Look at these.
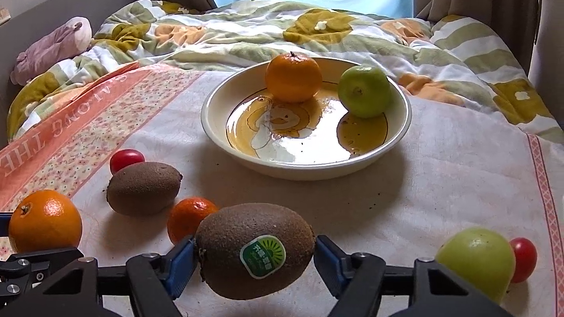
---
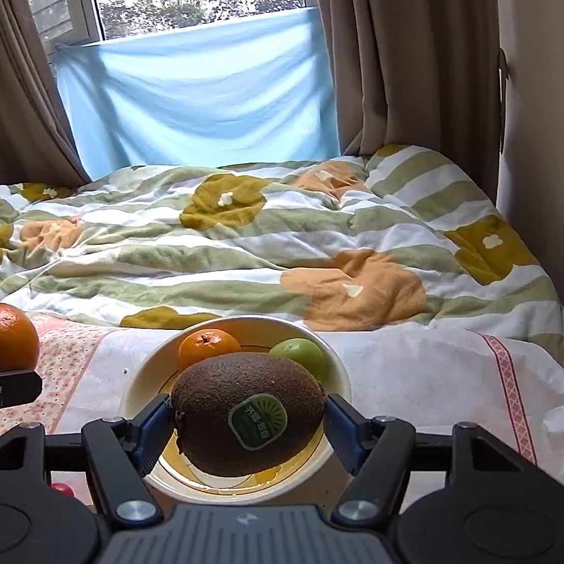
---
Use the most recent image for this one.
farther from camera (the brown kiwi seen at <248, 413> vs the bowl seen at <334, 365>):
the bowl
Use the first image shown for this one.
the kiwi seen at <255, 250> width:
2.1 in
